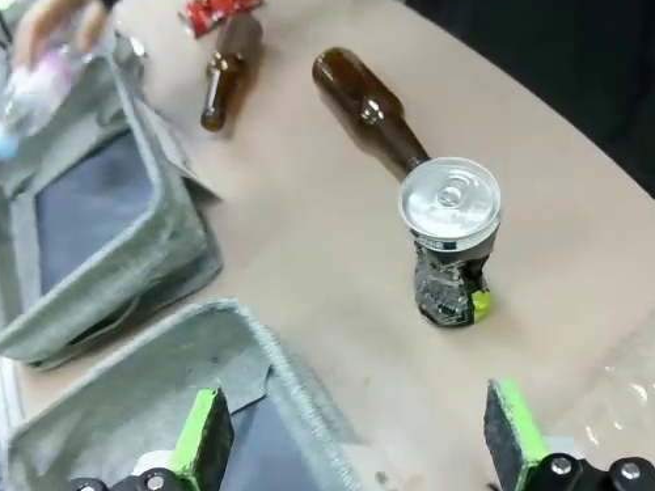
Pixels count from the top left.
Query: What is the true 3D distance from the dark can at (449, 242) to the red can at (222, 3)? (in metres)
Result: The distance is about 0.580 m.
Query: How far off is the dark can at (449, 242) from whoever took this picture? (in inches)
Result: I'd say 9.3 in.
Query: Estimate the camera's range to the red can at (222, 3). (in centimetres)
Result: Close to 63.5 cm.
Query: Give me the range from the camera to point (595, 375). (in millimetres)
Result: Roughly 294 mm from the viewpoint.
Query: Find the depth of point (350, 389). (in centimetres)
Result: About 32.7 cm.
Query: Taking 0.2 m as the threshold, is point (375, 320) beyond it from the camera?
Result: yes
